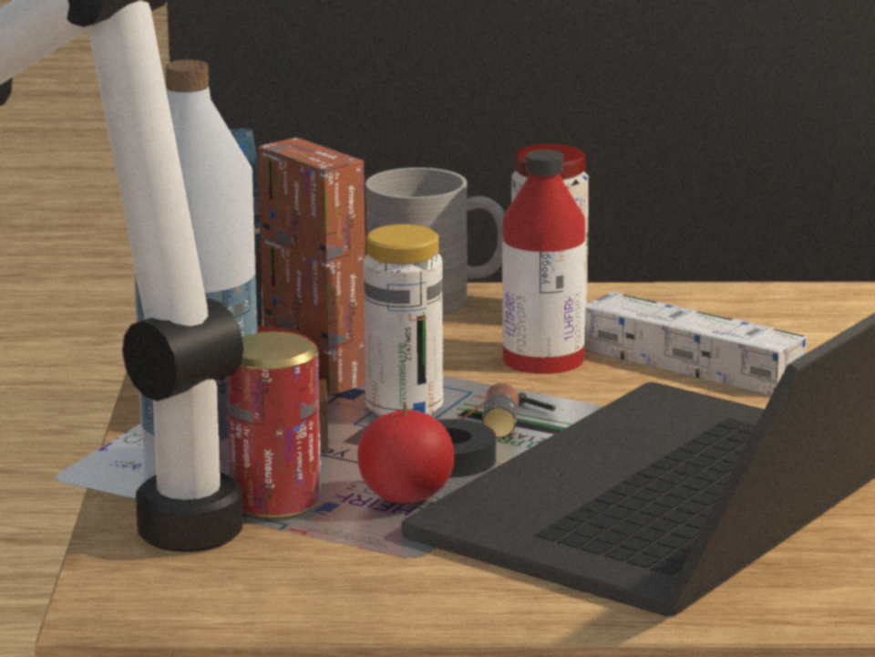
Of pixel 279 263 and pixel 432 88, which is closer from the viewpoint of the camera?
pixel 279 263

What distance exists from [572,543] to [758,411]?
0.288 metres

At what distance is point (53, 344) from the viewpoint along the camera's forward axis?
411.3 centimetres

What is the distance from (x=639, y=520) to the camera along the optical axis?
199.8 cm

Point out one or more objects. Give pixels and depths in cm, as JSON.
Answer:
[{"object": "box", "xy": [690, 341], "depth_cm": 228.4}]

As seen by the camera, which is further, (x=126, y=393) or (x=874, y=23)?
(x=874, y=23)

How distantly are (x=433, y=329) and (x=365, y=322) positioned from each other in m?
0.053

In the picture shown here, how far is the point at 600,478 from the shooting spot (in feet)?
6.792

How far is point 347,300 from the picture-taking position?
2.244 m

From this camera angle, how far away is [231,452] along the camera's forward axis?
2033 mm

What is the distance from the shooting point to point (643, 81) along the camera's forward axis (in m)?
2.713

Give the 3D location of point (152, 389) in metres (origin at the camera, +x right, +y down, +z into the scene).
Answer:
(-0.196, 0.042, 1.952)

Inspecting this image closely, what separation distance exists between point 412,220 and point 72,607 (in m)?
0.609

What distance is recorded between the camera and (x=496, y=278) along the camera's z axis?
278.5cm

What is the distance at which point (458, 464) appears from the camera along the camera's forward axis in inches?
82.70

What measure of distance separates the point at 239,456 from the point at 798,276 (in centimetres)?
91.3

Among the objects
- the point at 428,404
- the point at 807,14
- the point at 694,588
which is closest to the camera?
the point at 694,588

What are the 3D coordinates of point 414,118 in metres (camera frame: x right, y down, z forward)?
(-0.022, -0.202, 2.729)
